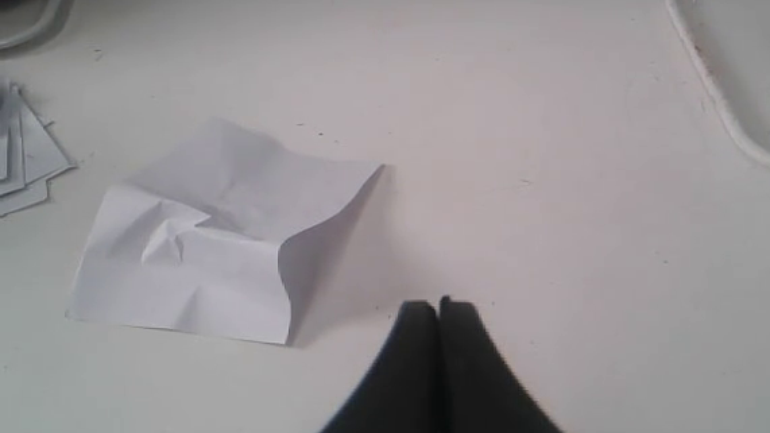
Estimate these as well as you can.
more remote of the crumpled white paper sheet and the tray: the tray
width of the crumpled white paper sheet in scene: 110 millimeters
